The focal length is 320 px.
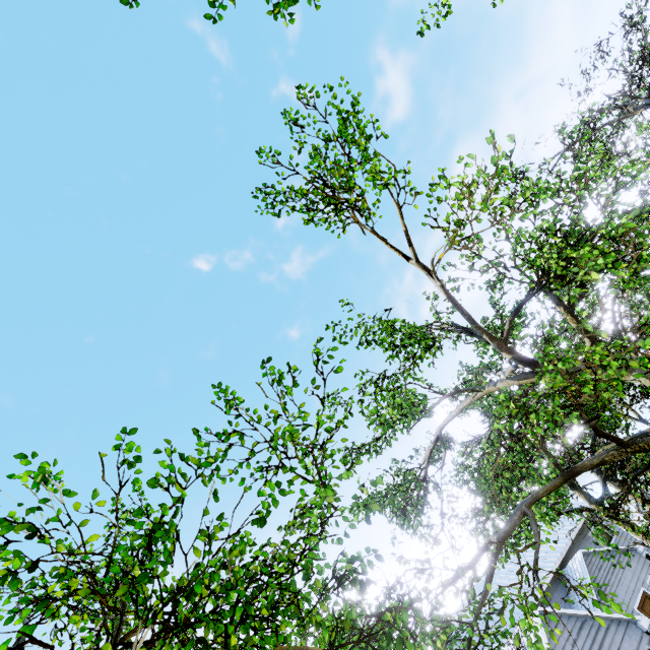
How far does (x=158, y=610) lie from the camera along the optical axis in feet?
12.8

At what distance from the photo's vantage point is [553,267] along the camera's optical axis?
7270 mm

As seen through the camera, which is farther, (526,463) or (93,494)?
(526,463)

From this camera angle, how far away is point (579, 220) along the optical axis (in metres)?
7.78

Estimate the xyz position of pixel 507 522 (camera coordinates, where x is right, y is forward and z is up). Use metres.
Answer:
(4.00, 7.13, -4.34)

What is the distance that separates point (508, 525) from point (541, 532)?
2805 cm

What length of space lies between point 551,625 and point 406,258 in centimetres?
1853

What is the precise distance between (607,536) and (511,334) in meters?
23.3

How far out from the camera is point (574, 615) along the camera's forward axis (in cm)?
1509

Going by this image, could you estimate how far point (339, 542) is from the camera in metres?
5.44

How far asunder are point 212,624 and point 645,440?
8741mm

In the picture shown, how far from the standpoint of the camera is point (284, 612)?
5020 millimetres

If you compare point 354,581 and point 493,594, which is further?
point 493,594

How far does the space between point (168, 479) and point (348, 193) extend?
7.48 metres

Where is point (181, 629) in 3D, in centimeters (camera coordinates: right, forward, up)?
(-176, 399, -373)

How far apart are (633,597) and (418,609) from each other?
88.6 ft

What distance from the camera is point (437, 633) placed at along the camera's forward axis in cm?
558

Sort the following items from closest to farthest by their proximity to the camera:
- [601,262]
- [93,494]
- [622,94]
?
[93,494] → [601,262] → [622,94]

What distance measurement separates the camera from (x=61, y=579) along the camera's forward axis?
3779 mm

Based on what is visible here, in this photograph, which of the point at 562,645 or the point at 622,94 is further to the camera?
the point at 622,94

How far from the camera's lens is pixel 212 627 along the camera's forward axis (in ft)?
11.5

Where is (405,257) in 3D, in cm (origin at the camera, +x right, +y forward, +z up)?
(222, 895, 186)

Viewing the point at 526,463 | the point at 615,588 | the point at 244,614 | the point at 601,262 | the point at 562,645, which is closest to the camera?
the point at 601,262
